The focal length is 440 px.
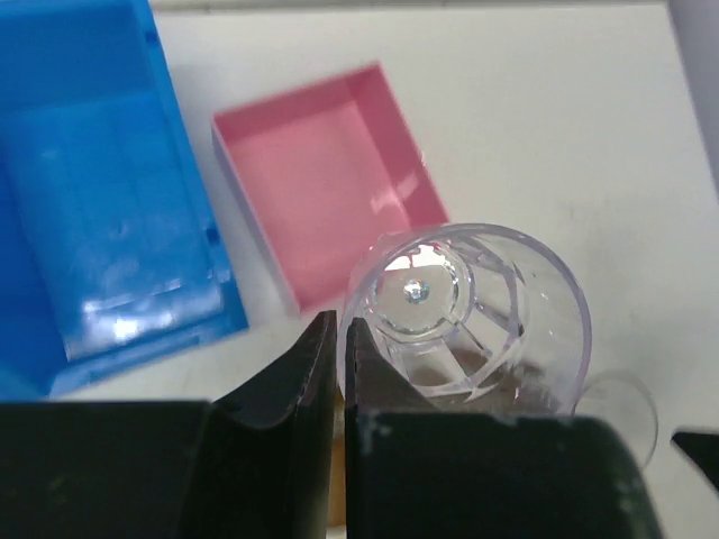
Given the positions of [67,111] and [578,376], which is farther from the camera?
[67,111]

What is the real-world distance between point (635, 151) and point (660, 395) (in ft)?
0.950

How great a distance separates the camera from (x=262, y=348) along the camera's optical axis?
0.387m

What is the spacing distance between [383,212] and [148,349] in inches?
9.29

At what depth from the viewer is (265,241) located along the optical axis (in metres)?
0.336

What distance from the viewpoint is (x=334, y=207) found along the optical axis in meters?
0.413

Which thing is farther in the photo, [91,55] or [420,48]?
[420,48]

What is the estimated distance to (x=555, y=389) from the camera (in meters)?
0.166

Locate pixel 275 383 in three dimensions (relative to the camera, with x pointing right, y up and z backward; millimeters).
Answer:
(-16, -22, -87)

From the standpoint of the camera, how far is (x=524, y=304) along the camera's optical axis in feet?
0.618

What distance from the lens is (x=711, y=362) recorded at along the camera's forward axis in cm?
52.7

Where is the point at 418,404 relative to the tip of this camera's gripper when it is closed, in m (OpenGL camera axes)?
(0.016, -0.006, 0.073)

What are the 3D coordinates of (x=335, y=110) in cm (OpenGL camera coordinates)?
(-2.1, 15.7, -42.1)

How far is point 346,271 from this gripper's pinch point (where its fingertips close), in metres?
0.262

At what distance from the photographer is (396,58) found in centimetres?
44.9

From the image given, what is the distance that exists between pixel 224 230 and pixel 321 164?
10.9 centimetres

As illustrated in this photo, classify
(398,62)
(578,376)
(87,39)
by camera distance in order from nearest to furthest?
(578,376) < (87,39) < (398,62)

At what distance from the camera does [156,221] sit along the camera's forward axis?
14.58 inches

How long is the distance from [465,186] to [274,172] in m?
0.196

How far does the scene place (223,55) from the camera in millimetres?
402

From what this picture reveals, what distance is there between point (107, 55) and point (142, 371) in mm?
243

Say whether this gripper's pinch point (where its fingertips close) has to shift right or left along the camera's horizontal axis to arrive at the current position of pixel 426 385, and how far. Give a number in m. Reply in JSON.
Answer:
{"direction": "right", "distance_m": 0.037}

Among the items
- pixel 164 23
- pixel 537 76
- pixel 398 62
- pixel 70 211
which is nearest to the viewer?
pixel 70 211

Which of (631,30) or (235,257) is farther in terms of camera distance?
(631,30)

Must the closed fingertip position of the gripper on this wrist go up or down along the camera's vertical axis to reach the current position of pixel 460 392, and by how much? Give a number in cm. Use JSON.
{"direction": "down", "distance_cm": 3.6}

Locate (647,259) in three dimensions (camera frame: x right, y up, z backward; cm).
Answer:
(34.2, 1.7, -51.6)
